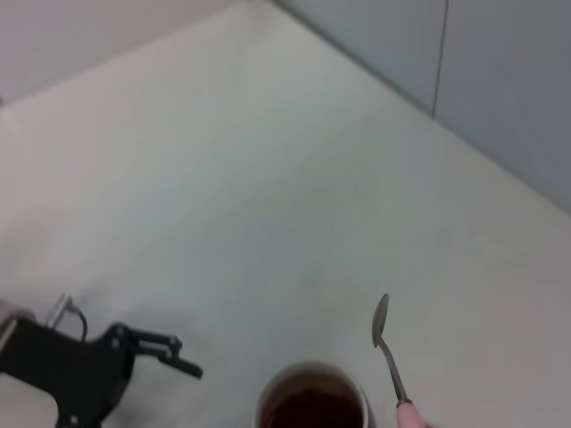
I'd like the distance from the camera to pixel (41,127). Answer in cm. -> It's about 69.3 cm away.
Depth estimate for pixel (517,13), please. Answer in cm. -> 47.3 cm from the camera.
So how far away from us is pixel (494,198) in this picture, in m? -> Somewhere near 0.557 m.
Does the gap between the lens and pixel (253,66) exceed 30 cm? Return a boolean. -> true
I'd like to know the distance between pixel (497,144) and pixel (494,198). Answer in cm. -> It's about 6.4 cm.
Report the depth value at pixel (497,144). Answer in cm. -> 58.1 cm or so.
